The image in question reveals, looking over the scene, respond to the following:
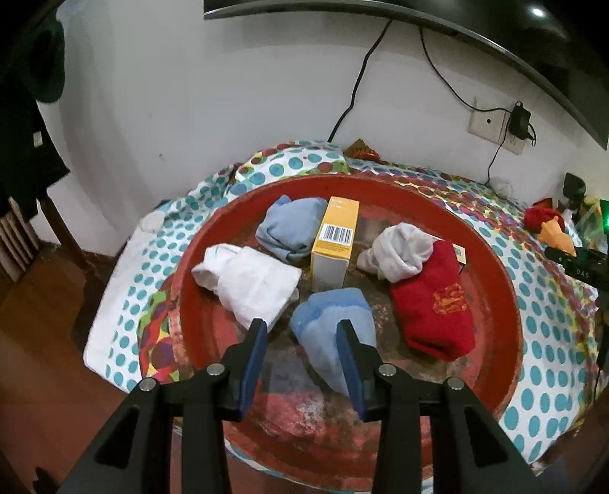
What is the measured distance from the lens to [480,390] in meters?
0.13

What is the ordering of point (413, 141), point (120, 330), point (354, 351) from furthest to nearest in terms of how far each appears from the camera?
point (413, 141), point (120, 330), point (354, 351)

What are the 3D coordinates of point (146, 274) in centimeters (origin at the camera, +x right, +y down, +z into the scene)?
(-31.9, 2.6, 41.0)

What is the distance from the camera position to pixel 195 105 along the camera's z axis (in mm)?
401

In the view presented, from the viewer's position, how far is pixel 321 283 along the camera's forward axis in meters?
0.20

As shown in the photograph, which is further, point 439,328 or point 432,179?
point 432,179

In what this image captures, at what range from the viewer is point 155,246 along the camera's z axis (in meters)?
0.47

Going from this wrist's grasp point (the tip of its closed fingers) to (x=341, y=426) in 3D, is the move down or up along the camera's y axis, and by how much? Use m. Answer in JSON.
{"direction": "down", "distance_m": 0.078}

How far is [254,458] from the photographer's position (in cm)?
8.8

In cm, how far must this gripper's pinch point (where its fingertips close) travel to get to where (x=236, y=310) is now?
5.7

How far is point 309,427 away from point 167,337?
13.8 cm

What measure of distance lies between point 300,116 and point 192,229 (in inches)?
13.59

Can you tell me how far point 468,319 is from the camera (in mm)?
134

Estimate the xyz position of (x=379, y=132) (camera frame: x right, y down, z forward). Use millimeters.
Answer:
(159, -261, 401)

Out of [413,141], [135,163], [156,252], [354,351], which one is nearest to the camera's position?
[354,351]

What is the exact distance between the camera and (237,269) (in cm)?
16.3

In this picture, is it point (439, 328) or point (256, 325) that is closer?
point (256, 325)

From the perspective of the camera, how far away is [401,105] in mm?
347

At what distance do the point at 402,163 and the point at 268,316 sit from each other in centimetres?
44.3

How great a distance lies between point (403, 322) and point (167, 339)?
0.20 m

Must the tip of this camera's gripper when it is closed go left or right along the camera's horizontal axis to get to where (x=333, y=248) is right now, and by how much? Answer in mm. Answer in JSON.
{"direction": "right", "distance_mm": 25}

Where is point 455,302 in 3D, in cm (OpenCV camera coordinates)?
(11.3, 2.9, 14.2)

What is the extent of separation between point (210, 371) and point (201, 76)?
0.55m

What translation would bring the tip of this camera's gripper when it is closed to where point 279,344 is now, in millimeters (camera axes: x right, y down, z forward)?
(-16, 30, 46)

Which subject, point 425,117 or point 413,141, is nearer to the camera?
point 425,117

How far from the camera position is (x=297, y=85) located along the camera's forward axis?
0.36 m

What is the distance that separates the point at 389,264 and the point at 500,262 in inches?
5.74
